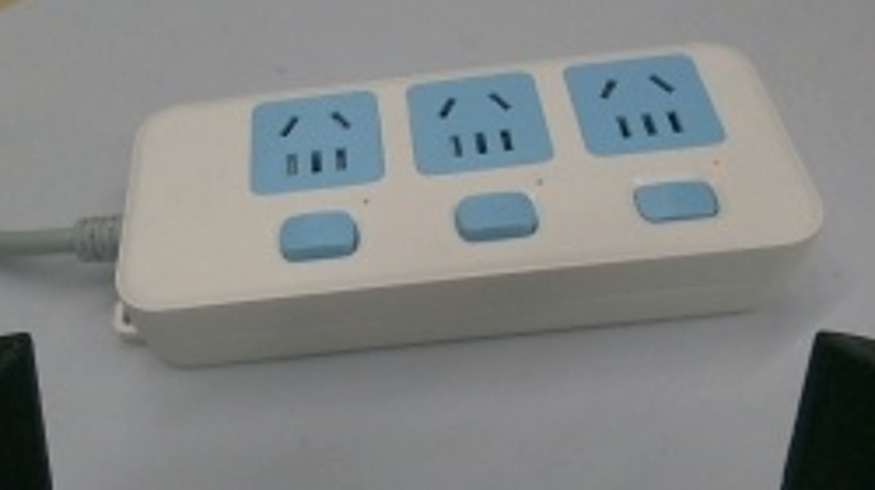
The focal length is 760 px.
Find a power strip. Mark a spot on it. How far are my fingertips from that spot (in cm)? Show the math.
Where the fingertips would meet: at (429, 393), depth ≈ 11.2 cm
Power strip: at (554, 194), depth ≈ 18.2 cm
Ahead = object depth − fingertip depth = 18.2 − 11.2 = 7.0 cm
Right of the fingertips ≈ 3.7 cm
Down from the fingertips ≈ -4.4 cm
Straight-line distance = √(ahead² + right² + down²) = √(7.0² + 3.7² + (-4.4)²) = 9.1 cm
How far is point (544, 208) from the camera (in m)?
0.181
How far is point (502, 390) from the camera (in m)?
0.189
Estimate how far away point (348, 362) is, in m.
0.197
